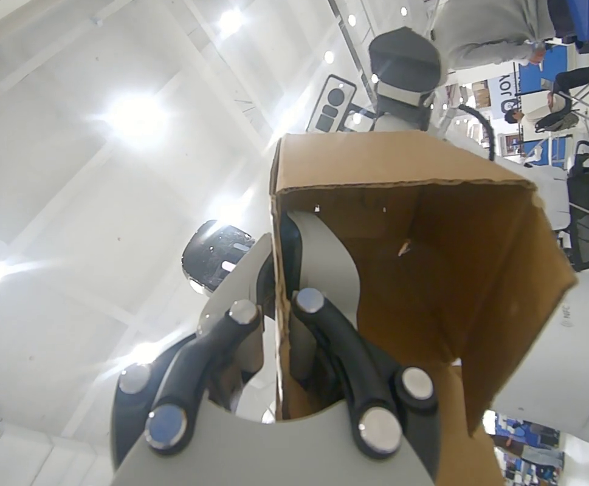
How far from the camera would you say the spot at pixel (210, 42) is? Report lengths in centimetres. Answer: about 378.0 cm
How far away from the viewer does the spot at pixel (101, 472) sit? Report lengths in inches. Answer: about 154.3 in
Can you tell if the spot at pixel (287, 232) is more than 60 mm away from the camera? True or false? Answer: true
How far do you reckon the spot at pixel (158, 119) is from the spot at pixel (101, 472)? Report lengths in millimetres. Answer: about 5140 mm
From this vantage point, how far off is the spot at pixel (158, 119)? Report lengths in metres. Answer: about 3.560 m
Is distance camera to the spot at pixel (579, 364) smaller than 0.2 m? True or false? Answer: false
